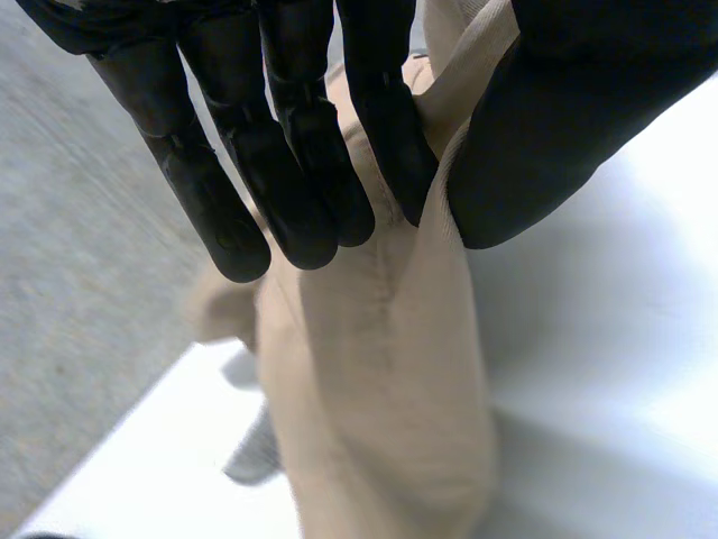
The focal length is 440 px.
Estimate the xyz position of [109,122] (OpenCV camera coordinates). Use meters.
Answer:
(-0.329, -0.197, 0.572)

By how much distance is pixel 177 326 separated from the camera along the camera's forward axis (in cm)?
61.3

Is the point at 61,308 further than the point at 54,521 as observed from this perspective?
Yes

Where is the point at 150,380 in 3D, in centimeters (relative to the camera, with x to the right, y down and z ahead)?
(-28.3, 14.5, 59.3)

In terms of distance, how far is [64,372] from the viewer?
21.25 inches

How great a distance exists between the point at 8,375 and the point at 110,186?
0.26 m

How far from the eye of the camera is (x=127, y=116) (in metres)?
0.58

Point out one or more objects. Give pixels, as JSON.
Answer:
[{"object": "beige cloth", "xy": [381, 371]}]

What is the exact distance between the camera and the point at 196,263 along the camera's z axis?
0.63 metres

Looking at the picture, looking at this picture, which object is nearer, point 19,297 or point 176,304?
point 19,297

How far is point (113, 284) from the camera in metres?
0.57

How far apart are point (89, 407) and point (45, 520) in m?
0.13

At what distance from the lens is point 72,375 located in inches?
21.42

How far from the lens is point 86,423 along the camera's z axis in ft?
1.81

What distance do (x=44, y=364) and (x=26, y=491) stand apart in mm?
149

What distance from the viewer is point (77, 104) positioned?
554 millimetres

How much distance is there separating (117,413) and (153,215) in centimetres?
26.7
